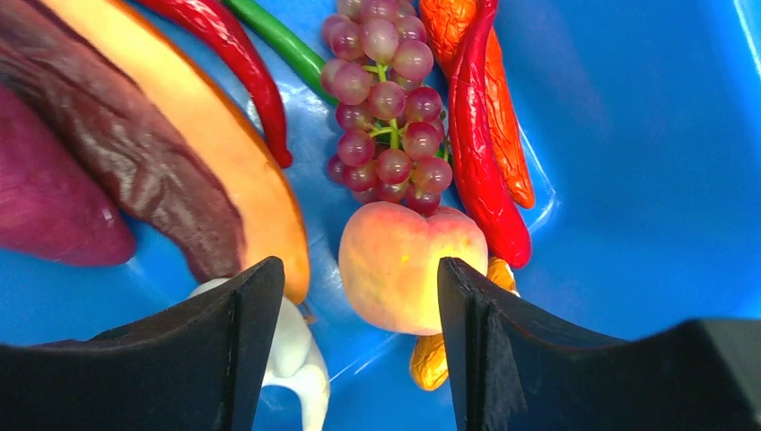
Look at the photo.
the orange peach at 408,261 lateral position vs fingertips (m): right by 0.021
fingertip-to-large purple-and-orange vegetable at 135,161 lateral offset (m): left by 0.109
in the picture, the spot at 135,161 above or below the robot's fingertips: above
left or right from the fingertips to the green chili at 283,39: left
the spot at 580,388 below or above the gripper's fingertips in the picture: below
